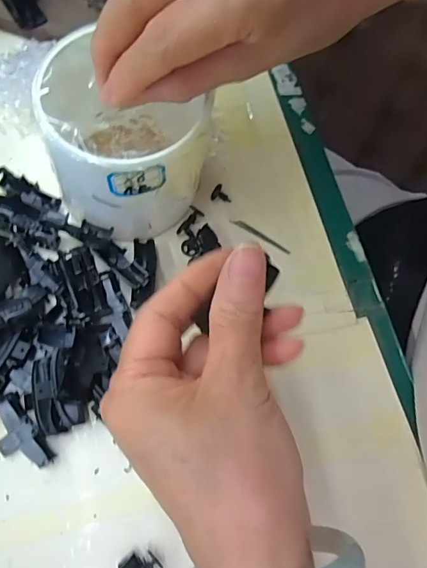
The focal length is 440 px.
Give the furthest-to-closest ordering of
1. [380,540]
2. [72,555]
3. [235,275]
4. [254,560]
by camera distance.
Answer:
[380,540] → [72,555] → [235,275] → [254,560]

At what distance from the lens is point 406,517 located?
0.231m

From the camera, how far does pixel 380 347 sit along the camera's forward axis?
0.262 meters

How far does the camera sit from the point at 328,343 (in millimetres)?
258

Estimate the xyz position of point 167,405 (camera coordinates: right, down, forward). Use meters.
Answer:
(-0.017, 0.043, 0.150)

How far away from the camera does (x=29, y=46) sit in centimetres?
29.8

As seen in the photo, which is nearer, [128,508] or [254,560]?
[254,560]

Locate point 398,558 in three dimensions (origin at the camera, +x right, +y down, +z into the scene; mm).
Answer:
(90, 137, 221)

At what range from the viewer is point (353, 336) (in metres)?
0.262

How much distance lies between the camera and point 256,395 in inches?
6.01

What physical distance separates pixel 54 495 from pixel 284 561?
127mm

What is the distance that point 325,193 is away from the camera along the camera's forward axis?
29.8cm

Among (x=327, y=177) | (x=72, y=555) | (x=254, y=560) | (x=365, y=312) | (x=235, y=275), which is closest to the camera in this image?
(x=254, y=560)

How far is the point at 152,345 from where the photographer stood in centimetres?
16.7

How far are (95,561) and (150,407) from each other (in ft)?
0.355

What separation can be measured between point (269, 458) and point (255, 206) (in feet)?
0.582

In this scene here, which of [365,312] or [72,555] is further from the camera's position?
[365,312]

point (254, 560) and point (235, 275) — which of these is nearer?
point (254, 560)

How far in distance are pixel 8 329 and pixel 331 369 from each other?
176mm

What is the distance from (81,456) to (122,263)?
110 millimetres

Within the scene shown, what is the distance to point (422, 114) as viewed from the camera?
0.979 meters

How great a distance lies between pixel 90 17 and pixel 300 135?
0.168 m

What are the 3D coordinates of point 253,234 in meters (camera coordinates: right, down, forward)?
(0.022, -0.028, 0.276)
